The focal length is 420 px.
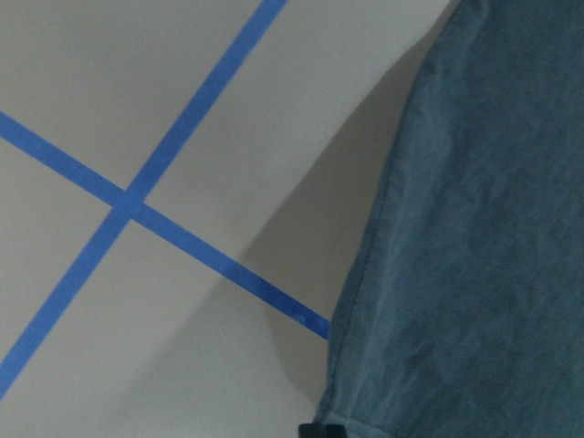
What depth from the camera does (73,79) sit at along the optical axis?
0.655 feet

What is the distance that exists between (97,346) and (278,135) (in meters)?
0.143

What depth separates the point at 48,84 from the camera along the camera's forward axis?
19.7 centimetres

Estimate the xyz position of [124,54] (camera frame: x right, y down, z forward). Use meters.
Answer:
(-0.080, -0.080, 0.203)

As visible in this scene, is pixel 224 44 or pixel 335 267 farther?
pixel 335 267

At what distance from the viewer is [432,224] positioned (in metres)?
0.234

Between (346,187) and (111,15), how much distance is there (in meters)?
0.144

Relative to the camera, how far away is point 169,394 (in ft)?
0.743

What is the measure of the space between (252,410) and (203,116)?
16.2 cm

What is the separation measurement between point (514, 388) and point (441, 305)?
0.231 feet

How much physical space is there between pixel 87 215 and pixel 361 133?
148 millimetres

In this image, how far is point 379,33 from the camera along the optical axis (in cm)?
22.9

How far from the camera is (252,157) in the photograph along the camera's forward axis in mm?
222

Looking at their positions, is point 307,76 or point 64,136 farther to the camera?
point 307,76

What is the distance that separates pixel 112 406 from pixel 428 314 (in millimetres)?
177

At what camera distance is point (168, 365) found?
22.4 centimetres

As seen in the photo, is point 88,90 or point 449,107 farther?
point 449,107

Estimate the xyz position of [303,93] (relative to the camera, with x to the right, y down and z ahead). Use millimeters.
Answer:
(6, -68, 224)

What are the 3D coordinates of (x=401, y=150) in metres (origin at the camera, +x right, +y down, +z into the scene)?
(0.056, -0.037, 0.220)

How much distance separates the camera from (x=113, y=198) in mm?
210

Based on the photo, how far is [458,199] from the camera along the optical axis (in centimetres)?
23.6
